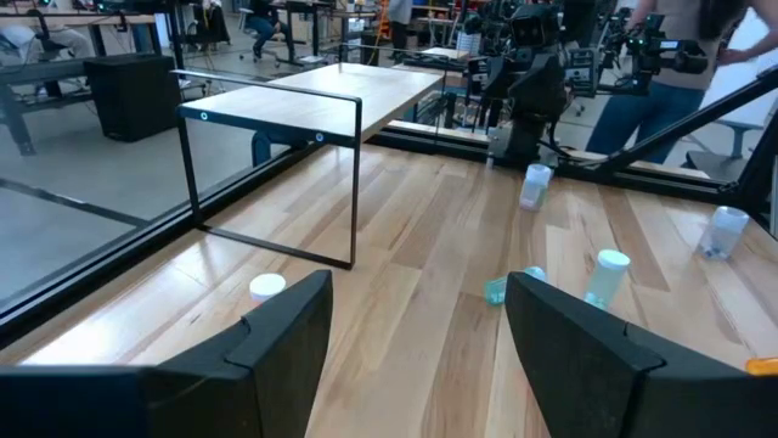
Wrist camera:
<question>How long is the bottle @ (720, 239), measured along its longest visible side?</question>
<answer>Approx. 6.7 cm</answer>
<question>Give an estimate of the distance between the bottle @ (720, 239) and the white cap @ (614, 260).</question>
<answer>Approx. 24.4 cm</answer>
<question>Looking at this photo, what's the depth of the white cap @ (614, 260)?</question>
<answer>Approx. 35.3 cm</answer>
